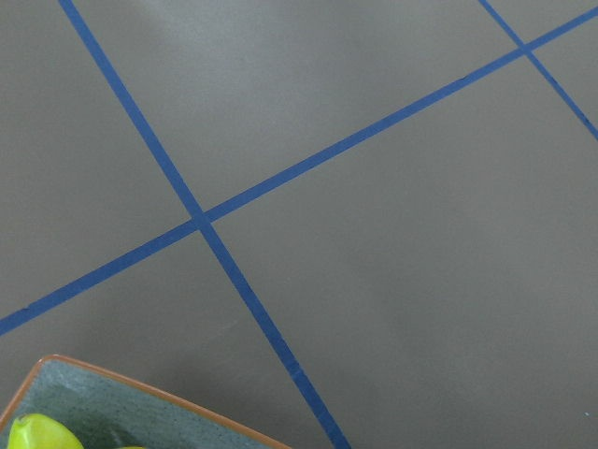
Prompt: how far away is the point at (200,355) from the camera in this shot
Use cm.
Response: 31.2 cm

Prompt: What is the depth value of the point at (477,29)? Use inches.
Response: 18.6 in

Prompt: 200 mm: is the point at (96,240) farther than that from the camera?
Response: Yes

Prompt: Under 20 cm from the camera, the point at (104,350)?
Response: No

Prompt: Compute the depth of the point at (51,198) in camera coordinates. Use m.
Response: 0.327 m

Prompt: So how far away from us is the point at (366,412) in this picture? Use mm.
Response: 322 mm

